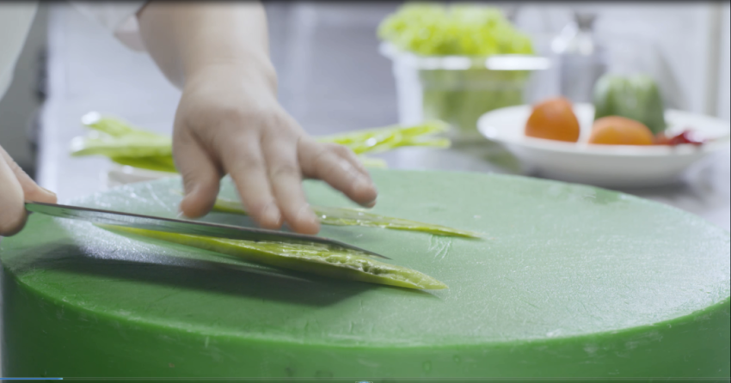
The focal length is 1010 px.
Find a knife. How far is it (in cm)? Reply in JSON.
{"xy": [182, 225], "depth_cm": 61.6}
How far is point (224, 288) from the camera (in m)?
0.613
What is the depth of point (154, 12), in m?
0.825
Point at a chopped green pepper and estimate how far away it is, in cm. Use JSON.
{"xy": [298, 258], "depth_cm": 61.5}
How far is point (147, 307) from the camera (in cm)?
59.4
